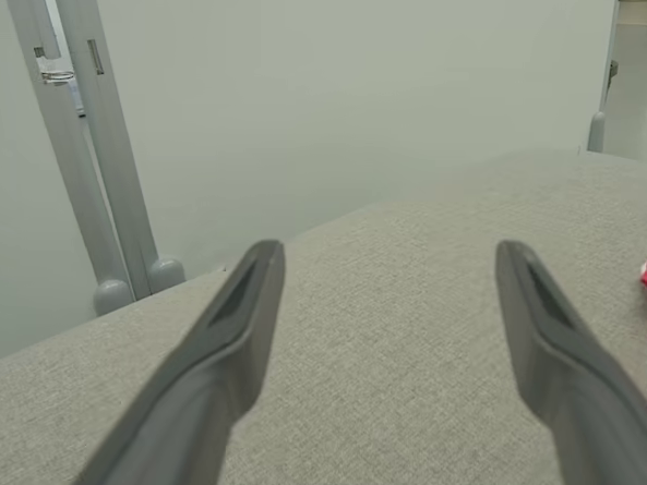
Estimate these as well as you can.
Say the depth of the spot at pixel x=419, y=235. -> ~0.414m
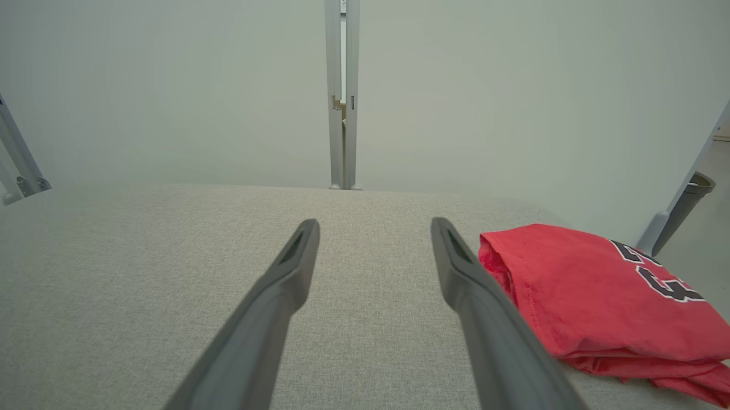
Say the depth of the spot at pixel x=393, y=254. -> ~0.381m
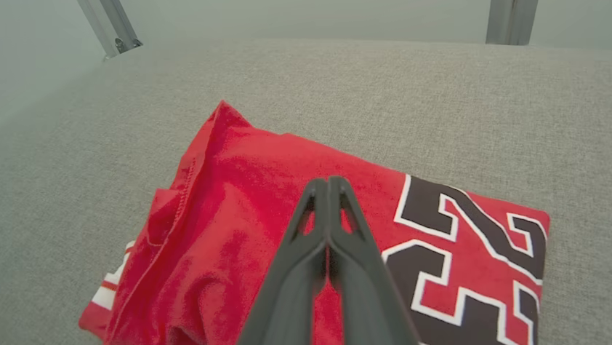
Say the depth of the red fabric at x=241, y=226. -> ~0.181m
